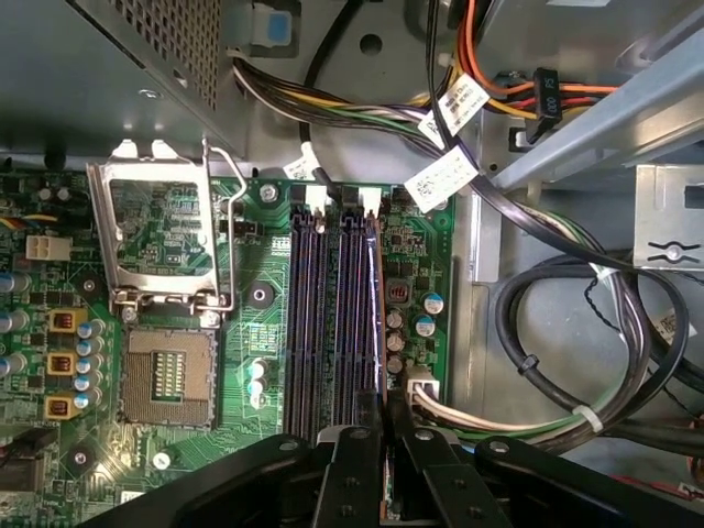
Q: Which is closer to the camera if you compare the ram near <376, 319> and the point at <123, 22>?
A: the point at <123, 22>
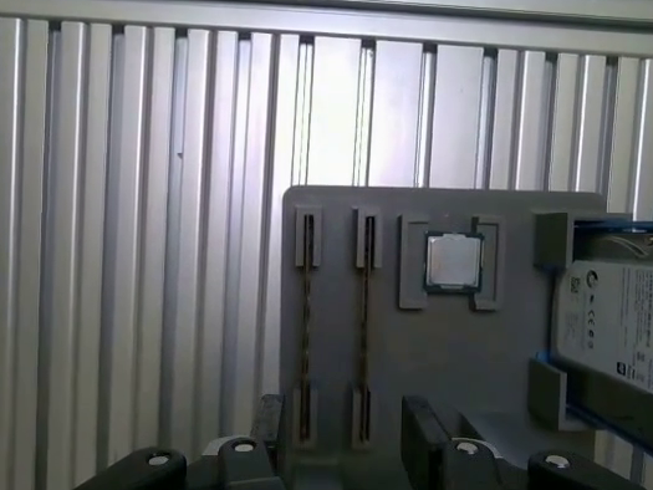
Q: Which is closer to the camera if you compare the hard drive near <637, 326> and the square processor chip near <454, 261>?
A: the hard drive
